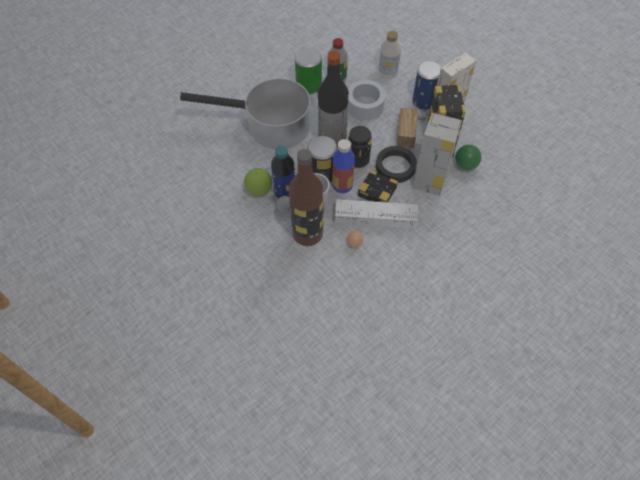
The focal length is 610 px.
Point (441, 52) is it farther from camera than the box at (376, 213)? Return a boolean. True
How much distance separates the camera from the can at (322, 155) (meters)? 1.48
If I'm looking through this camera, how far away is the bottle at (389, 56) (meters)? 1.70
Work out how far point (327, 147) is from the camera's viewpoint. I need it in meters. 1.50
